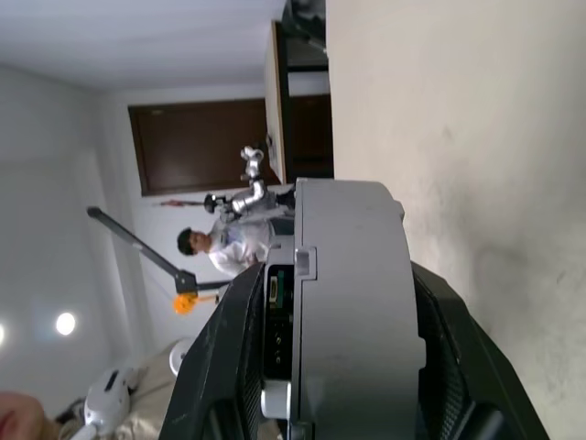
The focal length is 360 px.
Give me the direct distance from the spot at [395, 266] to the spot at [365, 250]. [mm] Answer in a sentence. The segment joining the spot at [395, 266] and the spot at [365, 250] has a length of 7 mm.
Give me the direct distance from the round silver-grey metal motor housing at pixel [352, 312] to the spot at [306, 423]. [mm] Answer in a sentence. The segment joining the round silver-grey metal motor housing at pixel [352, 312] and the spot at [306, 423] has a length of 22 mm.
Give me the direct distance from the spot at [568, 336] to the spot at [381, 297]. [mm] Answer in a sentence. The segment joining the spot at [568, 336] and the spot at [381, 297] has a length of 169 mm.
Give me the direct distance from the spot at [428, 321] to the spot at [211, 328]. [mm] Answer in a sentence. The segment joining the spot at [428, 321] and the spot at [211, 328] has a length of 44 mm.
